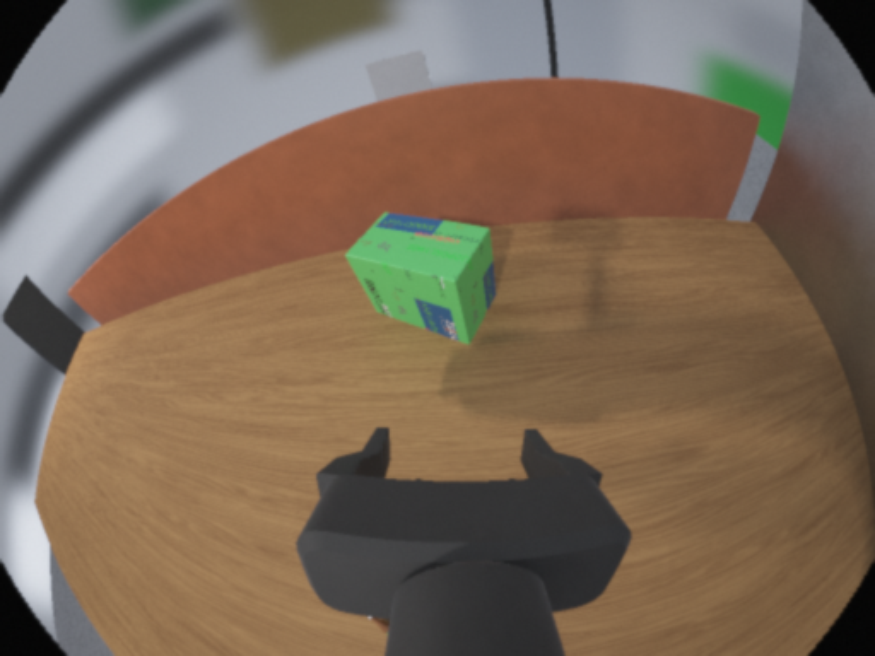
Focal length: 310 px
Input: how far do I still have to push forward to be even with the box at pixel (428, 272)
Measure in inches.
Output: 2.7 inches
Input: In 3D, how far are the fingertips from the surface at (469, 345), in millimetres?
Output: 125 millimetres
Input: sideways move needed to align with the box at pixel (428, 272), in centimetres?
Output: 1.9 centimetres left
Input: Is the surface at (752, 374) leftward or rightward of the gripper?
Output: right
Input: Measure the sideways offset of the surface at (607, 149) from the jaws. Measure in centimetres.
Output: 22.0 centimetres right
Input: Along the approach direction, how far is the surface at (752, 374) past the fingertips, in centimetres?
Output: 2.9 centimetres
